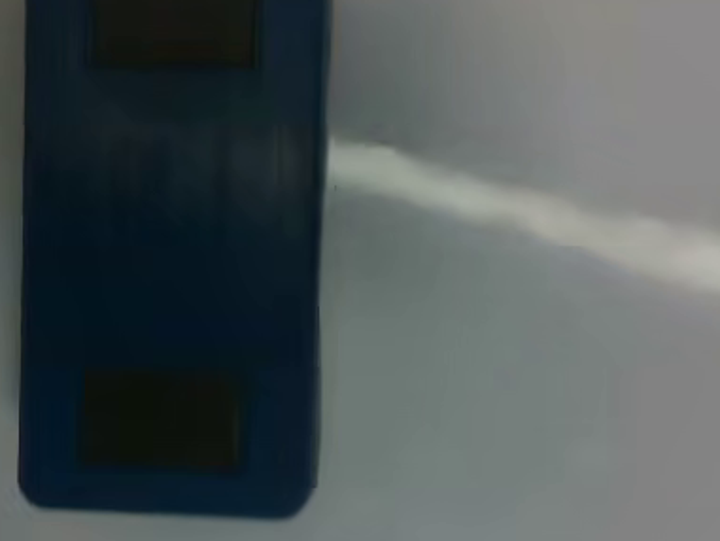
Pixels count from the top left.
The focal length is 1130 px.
Operator: For this image, determine the depth of pixel (588, 330). In centimeters, please. No need to be exact. Number only.
Robot: 24
Operator: Estimate the camera's range to pixel (514, 135). In centimeters, please. No need to be exact. Number only.
Robot: 24
Operator: Estimate the distance between the camera and pixel (203, 487). In centimeters, please. No need to be exact. Number only.
Robot: 21
Operator: how far away is pixel (698, 475) from the camera in this shot
In centimeters, please. No need to be exact. Number only.
Robot: 23
Operator: How far does pixel (29, 282) lie from the point of view of this shot (centimeters)? No need to be exact. Number only.
Robot: 21
Operator: If you measured straight from pixel (82, 61) to pixel (514, 135) with a ruler, what would you get (centimeters)? No need to be exact. Number only.
Robot: 9
Operator: Next, the distance between pixel (477, 271) and pixel (203, 487). In centimeters, please. No need to be exact. Number only.
Robot: 7
